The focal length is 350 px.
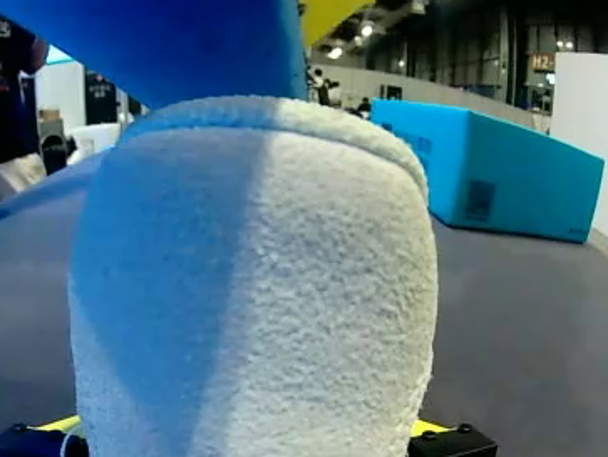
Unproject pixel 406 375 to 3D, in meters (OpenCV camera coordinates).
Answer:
(0.018, 0.024, 0.055)

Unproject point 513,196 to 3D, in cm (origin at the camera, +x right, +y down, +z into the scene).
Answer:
(27.2, -5.0, 39.9)

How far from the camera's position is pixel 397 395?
5.4 cm

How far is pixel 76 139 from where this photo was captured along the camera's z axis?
11.489ft

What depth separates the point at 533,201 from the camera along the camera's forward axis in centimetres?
40.6

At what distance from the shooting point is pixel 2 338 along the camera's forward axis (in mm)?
147

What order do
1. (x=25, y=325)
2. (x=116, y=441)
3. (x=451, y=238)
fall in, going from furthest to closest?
(x=451, y=238) → (x=25, y=325) → (x=116, y=441)

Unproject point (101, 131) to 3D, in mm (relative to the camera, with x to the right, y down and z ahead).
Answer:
(-2388, -1278, 3685)

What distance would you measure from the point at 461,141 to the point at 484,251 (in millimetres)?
128

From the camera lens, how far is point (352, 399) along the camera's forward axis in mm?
50

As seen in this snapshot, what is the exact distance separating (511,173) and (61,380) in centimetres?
48.3

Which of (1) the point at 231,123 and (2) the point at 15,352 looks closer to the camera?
(1) the point at 231,123

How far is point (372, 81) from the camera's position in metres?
6.387

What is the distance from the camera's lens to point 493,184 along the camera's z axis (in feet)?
1.283

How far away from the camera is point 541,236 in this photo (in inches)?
16.90

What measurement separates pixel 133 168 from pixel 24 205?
0.504 metres

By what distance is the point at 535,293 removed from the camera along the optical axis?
0.270 m

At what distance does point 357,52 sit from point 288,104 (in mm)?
7521

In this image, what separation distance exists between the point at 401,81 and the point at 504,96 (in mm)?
2042

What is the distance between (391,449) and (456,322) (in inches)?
7.55

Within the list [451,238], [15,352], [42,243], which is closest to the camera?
[15,352]

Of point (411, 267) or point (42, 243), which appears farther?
point (42, 243)

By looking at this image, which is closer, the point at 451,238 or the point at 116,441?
the point at 116,441
